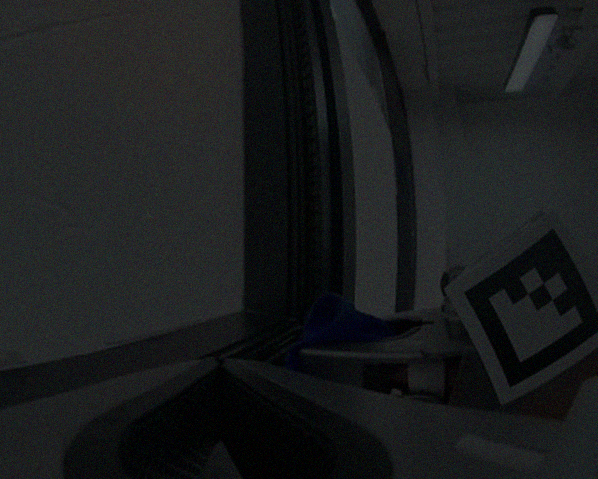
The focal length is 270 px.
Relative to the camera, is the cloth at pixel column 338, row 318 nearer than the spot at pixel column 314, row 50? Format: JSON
{"answer": true}
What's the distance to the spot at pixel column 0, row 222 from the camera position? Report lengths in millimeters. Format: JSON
{"answer_mm": 86}
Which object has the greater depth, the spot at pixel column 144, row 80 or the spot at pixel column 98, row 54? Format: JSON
{"answer": "spot at pixel column 144, row 80"}
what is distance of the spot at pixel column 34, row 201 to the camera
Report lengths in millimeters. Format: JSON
{"answer_mm": 104}
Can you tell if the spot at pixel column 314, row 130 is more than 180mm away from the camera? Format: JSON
{"answer": true}
